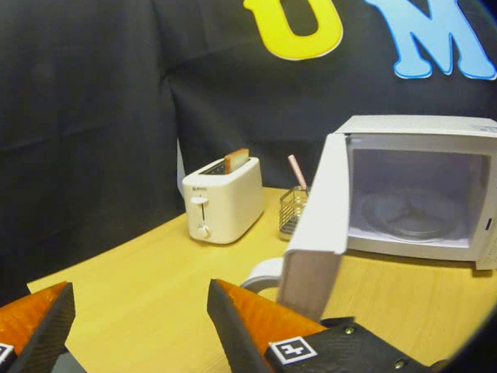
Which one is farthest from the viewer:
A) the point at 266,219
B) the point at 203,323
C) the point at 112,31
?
the point at 112,31

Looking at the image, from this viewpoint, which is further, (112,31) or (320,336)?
(112,31)

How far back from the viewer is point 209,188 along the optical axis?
0.53 meters

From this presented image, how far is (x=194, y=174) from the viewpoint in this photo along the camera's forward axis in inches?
22.87

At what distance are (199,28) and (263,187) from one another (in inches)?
28.94

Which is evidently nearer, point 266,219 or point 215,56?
point 266,219

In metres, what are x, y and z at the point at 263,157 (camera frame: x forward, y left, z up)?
(0.944, -0.058, 0.112)

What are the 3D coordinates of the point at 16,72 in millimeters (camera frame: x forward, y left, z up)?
(526, 659, 418)

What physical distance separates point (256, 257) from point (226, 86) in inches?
27.72

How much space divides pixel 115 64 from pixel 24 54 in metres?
0.35

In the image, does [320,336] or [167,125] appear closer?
[320,336]

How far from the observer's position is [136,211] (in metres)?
0.96

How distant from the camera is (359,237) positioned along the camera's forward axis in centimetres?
44.7

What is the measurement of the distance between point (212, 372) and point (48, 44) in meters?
1.05

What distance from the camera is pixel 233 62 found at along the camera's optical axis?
87.8 centimetres

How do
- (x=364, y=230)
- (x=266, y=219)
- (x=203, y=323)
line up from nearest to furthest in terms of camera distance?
(x=203, y=323), (x=364, y=230), (x=266, y=219)

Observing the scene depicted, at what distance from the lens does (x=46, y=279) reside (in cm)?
42.9

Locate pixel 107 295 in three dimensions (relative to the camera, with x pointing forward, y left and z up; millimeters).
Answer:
(407, 238, -235)

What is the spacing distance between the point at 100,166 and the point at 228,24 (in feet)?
2.47

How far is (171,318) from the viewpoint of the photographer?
364 millimetres

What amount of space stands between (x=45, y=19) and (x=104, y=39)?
0.24 metres

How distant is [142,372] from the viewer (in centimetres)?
24.9

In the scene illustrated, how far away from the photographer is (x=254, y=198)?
66.2cm
